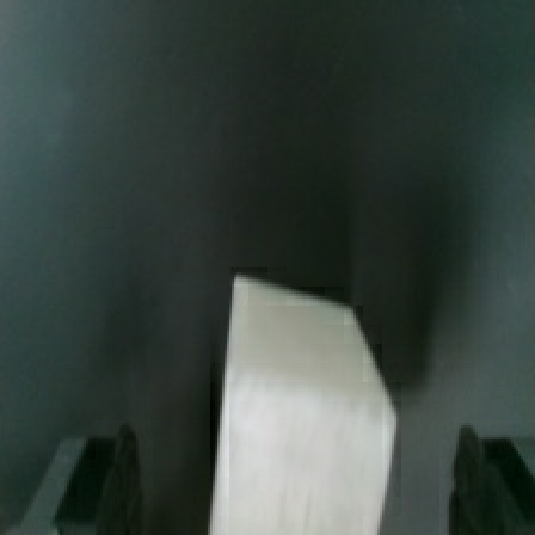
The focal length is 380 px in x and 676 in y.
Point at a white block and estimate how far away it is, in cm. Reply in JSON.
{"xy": [299, 407], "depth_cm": 6.5}
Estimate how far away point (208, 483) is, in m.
0.099
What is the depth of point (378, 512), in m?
0.068
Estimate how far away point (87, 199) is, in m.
0.087
